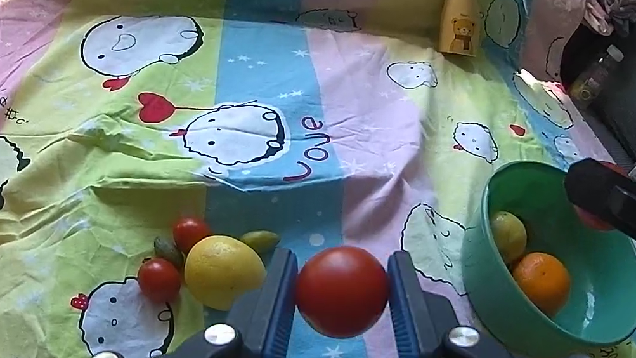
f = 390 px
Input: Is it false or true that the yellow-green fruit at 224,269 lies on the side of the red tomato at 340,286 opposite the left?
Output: False
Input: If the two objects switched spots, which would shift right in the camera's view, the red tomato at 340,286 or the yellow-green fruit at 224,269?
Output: The yellow-green fruit
